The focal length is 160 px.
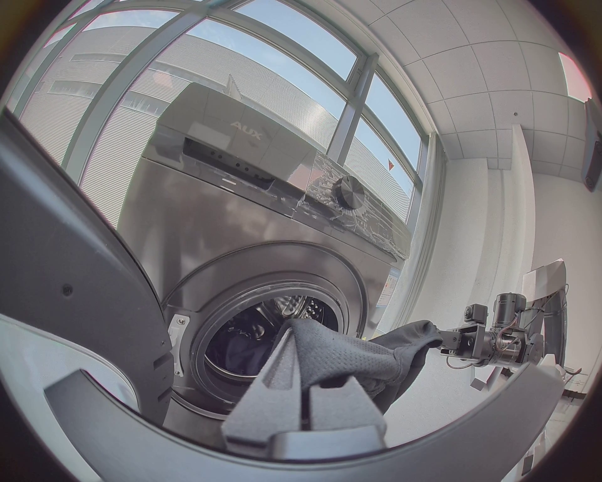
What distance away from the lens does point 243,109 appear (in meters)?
0.17

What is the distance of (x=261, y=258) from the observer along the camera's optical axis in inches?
8.98

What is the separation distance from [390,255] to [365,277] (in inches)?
3.69

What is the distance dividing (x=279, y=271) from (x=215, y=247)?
10.3cm

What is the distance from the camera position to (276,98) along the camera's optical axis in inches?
35.37

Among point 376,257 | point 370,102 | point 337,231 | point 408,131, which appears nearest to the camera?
point 337,231

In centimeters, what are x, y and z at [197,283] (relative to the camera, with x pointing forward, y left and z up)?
(19.0, 13.7, -5.7)

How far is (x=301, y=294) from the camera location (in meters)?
0.27

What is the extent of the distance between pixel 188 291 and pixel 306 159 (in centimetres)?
24.9

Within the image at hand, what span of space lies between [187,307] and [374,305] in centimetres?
40.2

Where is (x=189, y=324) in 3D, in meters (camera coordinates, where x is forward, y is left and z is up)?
(0.192, 0.162, -0.122)

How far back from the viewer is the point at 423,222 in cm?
163.1

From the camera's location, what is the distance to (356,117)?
1.04 m

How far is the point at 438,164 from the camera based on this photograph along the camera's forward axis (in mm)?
1727

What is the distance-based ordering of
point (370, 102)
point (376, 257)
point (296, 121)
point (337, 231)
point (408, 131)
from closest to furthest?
1. point (337, 231)
2. point (376, 257)
3. point (296, 121)
4. point (370, 102)
5. point (408, 131)

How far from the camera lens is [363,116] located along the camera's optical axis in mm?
1200

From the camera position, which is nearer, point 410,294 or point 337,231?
point 337,231

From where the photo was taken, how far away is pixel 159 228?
154 millimetres

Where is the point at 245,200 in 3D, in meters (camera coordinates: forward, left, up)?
(0.196, 0.070, 0.050)

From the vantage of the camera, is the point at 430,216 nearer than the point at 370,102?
No

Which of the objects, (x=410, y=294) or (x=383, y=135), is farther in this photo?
(x=410, y=294)

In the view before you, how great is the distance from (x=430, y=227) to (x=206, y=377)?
7.759ft

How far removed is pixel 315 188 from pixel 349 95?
1.50 meters
